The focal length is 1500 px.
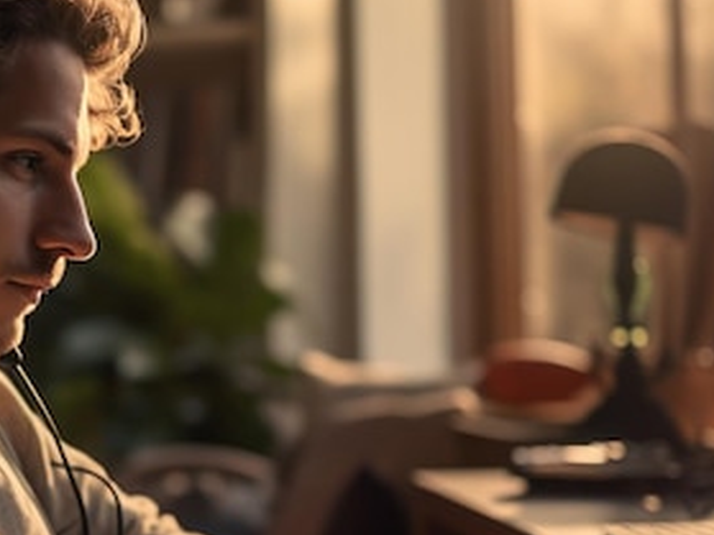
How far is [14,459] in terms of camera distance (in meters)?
1.12

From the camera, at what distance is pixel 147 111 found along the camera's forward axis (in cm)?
364

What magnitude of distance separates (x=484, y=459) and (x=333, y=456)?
0.26 metres

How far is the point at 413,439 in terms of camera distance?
212 centimetres

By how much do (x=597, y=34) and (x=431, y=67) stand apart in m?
0.77

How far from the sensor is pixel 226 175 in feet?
11.9

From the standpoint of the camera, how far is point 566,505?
4.66 ft

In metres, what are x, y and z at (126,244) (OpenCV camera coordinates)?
(-0.51, -0.05, 3.32)

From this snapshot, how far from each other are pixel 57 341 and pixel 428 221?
89 cm

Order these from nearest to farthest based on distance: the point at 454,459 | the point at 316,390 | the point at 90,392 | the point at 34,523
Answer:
the point at 34,523 < the point at 454,459 < the point at 316,390 < the point at 90,392

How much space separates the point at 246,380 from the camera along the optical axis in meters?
3.37

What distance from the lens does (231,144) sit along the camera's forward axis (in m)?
3.64

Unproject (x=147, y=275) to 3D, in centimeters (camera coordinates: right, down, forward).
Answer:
(-47, 2, 332)

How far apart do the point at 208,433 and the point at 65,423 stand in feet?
1.05

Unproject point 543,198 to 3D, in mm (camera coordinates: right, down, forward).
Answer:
(353, -130, 2929)

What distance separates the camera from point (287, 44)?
361cm

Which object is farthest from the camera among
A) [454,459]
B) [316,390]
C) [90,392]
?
[90,392]

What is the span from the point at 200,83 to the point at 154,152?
0.25 meters

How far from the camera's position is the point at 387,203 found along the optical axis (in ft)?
11.6

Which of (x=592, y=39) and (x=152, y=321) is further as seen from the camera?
(x=152, y=321)

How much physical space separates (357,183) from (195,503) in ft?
3.96

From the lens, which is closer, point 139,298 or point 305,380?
point 305,380

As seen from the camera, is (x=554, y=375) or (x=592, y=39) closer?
(x=554, y=375)
